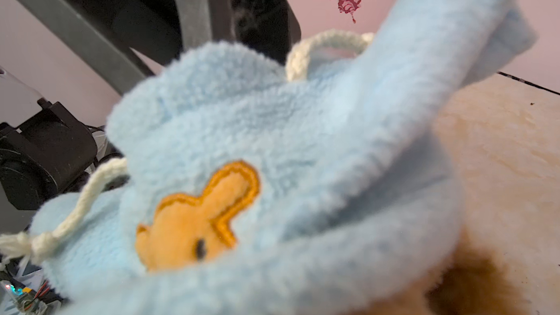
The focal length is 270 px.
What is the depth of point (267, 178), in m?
0.048
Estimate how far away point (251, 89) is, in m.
0.054
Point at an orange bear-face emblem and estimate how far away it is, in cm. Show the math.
Pixel: (189, 235)
Edges: (187, 194), (218, 254)
Size in the image = √((218 − 187)² + (254 − 194)²) = 68 px
Real size ≈ 1.2 cm
Distance = focal length × real size ÷ size in the image = 270 × 1.2 ÷ 68 = 4.8 cm
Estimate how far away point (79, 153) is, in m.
0.302
